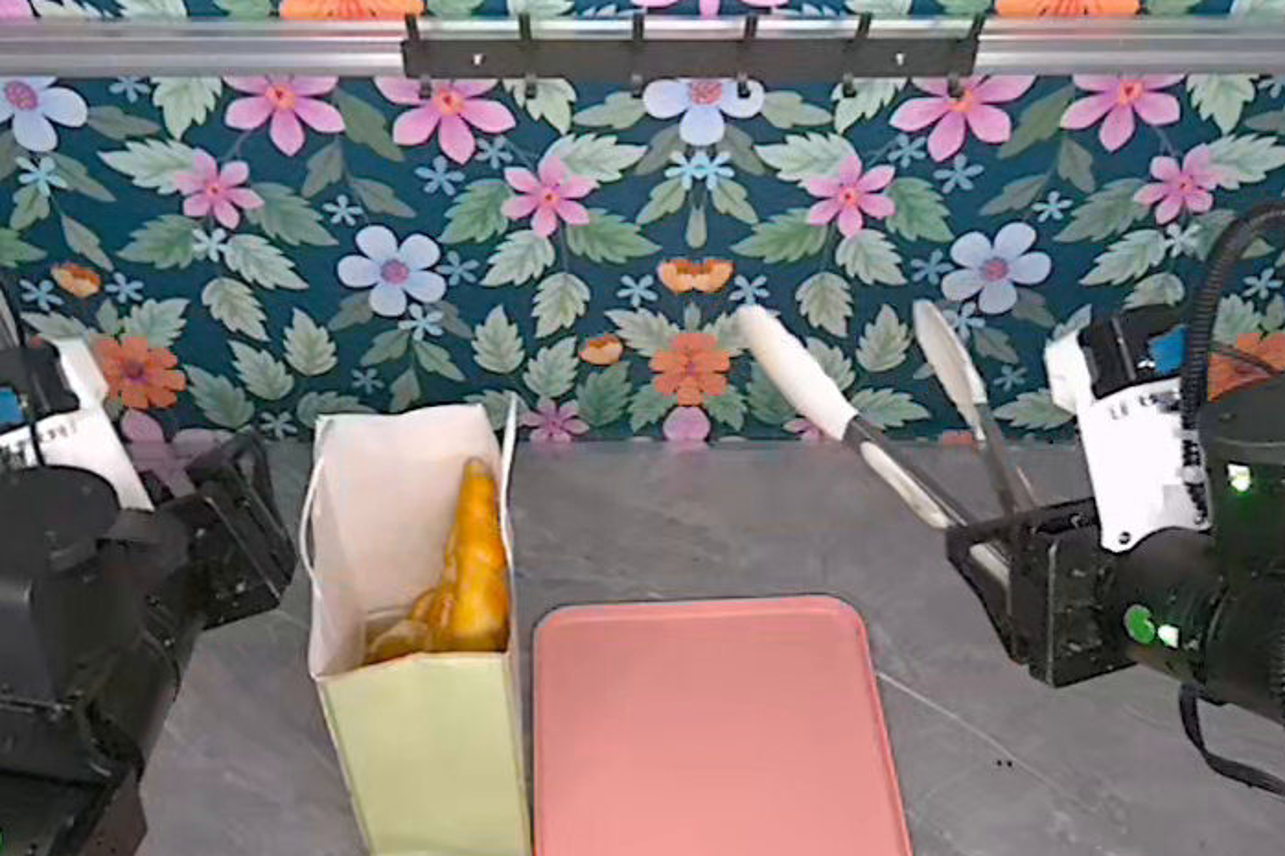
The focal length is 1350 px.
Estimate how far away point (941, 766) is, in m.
1.02
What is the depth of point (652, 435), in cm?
126.0
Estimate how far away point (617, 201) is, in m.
1.07
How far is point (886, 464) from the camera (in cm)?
64.2
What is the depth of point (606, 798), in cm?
99.6
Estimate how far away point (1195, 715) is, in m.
0.54
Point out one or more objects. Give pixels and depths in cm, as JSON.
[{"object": "black hook rail", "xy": [523, 59], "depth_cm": 93.7}]
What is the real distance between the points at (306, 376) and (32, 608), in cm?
78.6
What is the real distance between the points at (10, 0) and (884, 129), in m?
0.63
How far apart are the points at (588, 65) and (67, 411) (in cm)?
52.6
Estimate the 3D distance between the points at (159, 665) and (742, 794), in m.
0.55
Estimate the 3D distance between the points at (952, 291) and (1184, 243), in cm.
18.8
